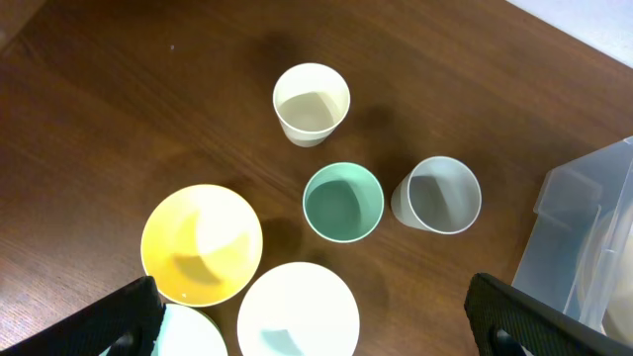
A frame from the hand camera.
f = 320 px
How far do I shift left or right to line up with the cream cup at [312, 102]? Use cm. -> left 0.6 centimeters
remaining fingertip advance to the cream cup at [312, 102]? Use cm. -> 31.7 centimeters
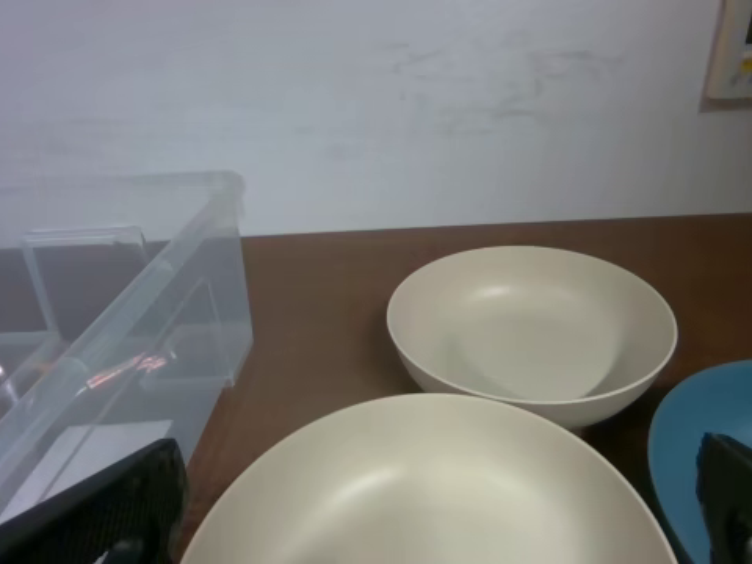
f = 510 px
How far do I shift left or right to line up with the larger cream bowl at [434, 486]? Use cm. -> right 0.2 centimeters
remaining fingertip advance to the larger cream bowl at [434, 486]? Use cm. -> 13.8 centimeters
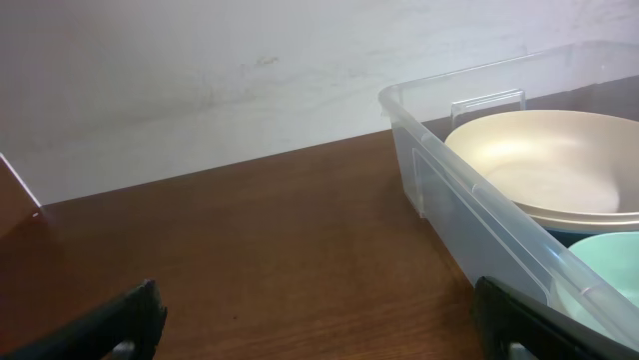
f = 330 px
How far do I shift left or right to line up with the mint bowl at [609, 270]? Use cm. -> right 19.8 centimeters
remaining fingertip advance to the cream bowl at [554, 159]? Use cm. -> 27.7 centimeters
